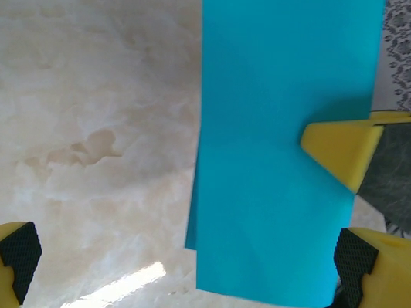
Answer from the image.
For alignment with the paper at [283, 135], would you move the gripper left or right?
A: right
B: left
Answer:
A
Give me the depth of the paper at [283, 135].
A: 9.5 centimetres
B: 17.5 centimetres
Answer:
B
